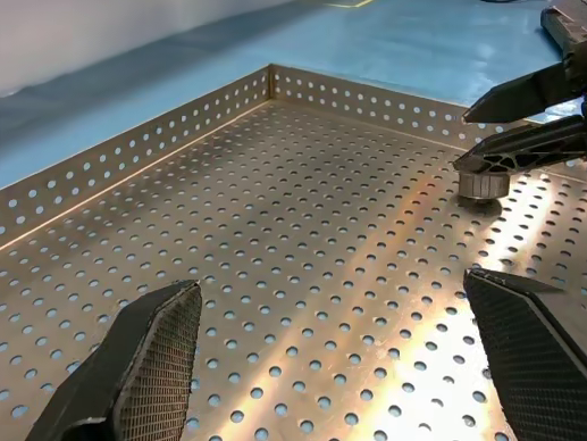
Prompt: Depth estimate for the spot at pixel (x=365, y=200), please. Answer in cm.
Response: 34.2 cm

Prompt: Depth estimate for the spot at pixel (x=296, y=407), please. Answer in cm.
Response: 20.5 cm

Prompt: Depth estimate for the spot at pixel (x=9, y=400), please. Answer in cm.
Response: 21.5 cm

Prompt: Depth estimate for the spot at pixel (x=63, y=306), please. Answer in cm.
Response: 26.2 cm

